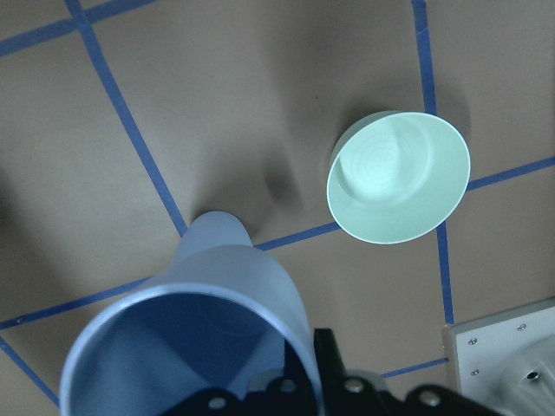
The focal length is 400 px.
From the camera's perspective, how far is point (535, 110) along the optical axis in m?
0.353

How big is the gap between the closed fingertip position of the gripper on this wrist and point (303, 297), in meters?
0.276

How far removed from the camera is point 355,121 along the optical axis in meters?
0.343

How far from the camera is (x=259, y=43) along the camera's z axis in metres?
0.306

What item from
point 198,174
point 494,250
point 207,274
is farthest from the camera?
point 494,250

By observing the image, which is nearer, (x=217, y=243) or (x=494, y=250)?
(x=217, y=243)

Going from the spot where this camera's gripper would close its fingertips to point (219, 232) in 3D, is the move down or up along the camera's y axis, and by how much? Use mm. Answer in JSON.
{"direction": "up", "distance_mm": 39}

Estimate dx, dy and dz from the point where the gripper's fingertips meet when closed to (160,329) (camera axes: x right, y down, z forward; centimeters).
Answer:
(-6.7, -0.1, 2.7)

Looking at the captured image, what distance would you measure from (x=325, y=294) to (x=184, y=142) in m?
0.219

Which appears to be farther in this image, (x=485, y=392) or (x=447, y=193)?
(x=485, y=392)

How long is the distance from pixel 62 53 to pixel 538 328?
56.3 centimetres

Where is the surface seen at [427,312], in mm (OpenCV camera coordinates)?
(170, 119, 461)

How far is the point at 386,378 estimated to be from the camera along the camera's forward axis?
510 millimetres

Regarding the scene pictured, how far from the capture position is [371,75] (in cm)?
32.6

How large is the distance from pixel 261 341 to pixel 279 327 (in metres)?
0.094

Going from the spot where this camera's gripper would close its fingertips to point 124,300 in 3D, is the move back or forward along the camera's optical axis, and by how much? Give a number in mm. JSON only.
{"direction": "back", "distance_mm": 38}

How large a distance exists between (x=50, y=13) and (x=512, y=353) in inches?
23.04

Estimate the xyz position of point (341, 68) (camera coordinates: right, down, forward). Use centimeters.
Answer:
(4.9, -11.1, 32.1)

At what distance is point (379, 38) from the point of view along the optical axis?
1.025 feet

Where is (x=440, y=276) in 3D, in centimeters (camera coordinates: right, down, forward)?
(17.5, 7.5, 43.7)

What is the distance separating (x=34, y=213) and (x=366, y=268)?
0.321 metres

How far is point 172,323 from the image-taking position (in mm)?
196

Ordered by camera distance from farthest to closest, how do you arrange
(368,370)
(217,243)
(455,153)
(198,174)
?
1. (368,370)
2. (198,174)
3. (455,153)
4. (217,243)

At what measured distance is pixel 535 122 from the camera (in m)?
0.359

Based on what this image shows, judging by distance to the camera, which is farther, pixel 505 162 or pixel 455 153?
pixel 505 162

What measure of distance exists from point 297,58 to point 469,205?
222mm

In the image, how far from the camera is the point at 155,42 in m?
0.300
